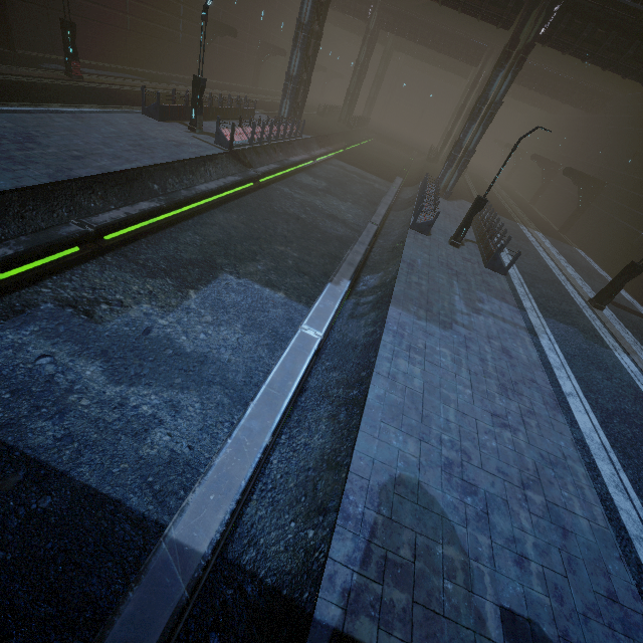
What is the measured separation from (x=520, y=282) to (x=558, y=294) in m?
2.17

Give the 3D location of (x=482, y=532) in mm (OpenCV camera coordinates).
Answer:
(2545, 3338, 5074)

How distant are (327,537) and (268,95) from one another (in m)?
47.7

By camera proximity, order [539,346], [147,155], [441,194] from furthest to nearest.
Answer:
[441,194], [147,155], [539,346]

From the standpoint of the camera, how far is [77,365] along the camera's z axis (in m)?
6.24

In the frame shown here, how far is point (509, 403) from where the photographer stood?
785cm

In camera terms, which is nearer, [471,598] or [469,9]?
[471,598]

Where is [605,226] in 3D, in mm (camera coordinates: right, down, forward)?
(22663, -7581, 25672)

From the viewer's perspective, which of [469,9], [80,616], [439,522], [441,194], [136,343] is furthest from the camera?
[441,194]

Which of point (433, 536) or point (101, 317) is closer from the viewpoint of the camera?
point (433, 536)

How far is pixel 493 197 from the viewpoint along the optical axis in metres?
34.6

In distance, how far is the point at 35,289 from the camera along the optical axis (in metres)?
7.30

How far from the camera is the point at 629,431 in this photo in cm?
856

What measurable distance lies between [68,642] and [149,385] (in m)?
3.67

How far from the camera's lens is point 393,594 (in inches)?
160

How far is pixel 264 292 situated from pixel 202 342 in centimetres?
291

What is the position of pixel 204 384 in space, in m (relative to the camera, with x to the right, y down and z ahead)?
(-2.48, 1.33, 6.82)

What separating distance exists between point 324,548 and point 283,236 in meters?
11.4

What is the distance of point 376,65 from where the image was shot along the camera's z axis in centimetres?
6788

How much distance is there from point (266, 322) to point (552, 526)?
7.40 metres

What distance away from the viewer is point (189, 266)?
386 inches

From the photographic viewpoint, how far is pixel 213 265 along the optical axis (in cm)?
1024

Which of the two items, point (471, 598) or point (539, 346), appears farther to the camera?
point (539, 346)
